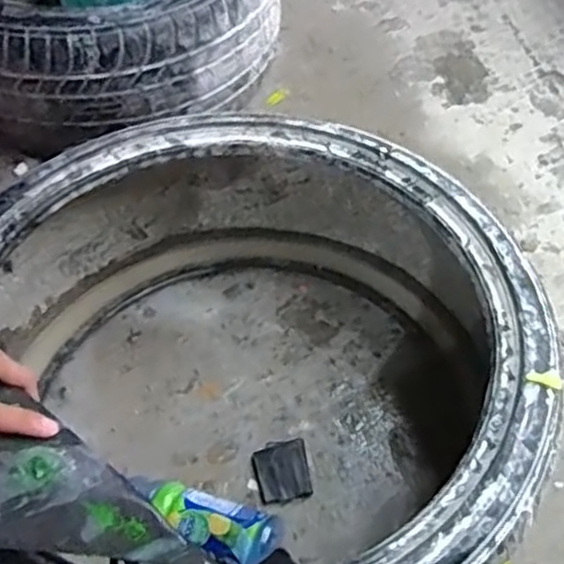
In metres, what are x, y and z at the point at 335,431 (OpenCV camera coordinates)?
(0.066, 0.185, 0.864)

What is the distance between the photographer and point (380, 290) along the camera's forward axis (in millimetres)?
982

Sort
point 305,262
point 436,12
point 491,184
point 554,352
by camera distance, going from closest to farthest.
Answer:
1. point 554,352
2. point 305,262
3. point 491,184
4. point 436,12

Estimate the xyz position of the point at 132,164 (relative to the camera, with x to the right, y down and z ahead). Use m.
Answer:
(-0.170, -0.133, 0.826)

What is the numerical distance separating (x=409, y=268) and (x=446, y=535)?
46.8 cm

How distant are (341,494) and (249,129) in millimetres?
442

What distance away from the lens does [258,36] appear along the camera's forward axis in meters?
1.161

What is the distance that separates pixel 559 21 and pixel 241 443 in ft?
3.509

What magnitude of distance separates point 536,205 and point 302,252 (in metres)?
0.388

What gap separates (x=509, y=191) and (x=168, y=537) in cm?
83.7

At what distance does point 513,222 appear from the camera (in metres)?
1.079

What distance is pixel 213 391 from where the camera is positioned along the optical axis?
0.907 m

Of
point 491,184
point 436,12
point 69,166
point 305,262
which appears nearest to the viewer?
point 69,166

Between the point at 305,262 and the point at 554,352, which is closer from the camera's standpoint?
the point at 554,352

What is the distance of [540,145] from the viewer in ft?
3.877

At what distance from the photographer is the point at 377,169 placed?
807 millimetres

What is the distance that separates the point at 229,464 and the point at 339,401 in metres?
0.158

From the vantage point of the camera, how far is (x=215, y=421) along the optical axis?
0.879 m

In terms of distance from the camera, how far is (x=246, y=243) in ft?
3.357

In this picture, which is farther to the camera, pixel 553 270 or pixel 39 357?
pixel 553 270

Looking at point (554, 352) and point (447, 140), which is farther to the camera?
point (447, 140)

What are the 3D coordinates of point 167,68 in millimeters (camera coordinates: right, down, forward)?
(-167, -314, 1073)

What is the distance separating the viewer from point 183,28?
3.451 ft
